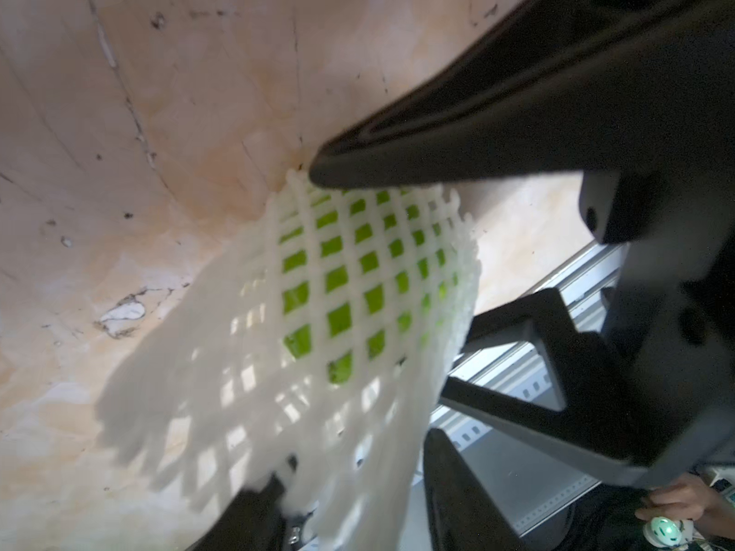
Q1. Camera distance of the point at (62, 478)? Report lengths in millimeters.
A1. 161

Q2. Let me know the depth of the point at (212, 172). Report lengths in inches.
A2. 4.4

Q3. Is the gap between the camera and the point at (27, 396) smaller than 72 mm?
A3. no

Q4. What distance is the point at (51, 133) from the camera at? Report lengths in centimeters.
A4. 9.2

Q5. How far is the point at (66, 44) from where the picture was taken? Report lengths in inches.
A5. 3.3

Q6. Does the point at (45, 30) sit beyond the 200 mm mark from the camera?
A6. no

